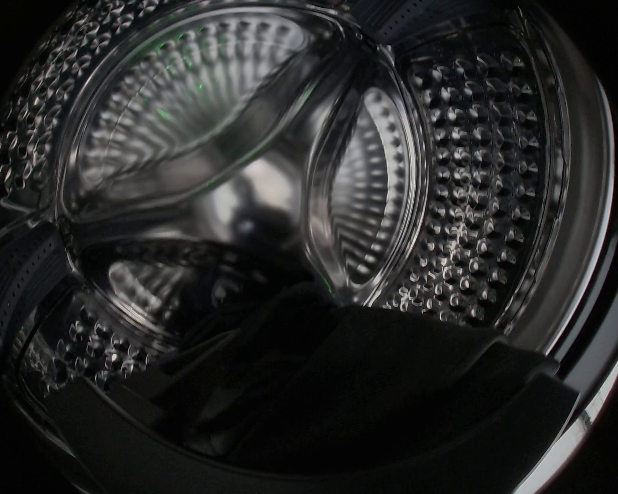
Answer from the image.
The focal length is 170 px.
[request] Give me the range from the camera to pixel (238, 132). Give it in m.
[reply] ~0.106 m
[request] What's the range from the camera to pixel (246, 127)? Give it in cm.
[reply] ~10.6 cm
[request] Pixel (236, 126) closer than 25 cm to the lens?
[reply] Yes
